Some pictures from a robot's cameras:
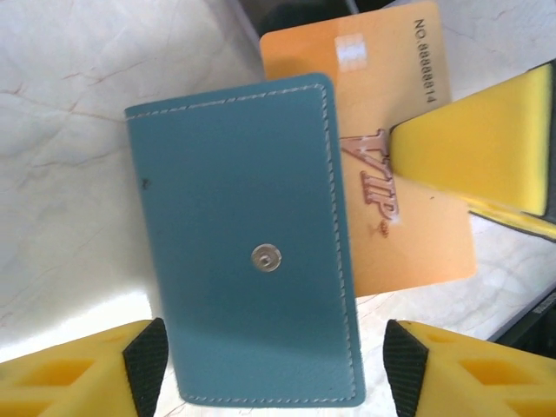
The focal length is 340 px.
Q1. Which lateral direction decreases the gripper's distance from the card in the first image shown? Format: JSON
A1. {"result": "right"}

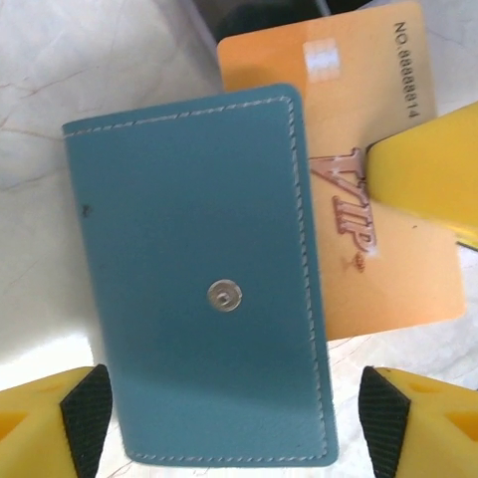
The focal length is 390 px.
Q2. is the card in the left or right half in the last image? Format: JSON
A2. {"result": "right"}

